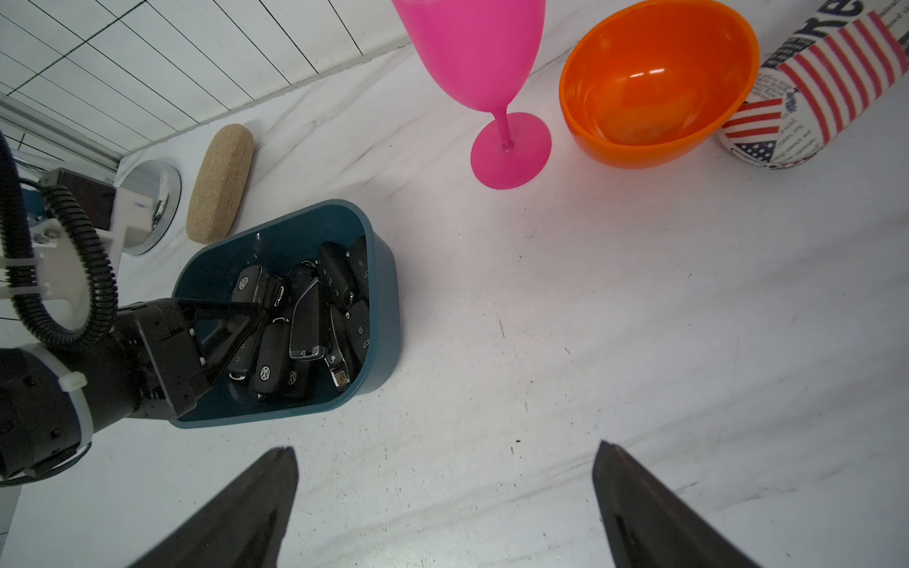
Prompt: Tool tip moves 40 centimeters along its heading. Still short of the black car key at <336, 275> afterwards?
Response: No

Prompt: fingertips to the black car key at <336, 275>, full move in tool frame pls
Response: Left 10.7 centimeters, down 4.2 centimeters, forward 21.4 centimeters

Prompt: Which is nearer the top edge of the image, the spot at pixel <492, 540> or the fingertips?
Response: The fingertips

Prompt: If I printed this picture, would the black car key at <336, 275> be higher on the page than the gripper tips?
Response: Yes

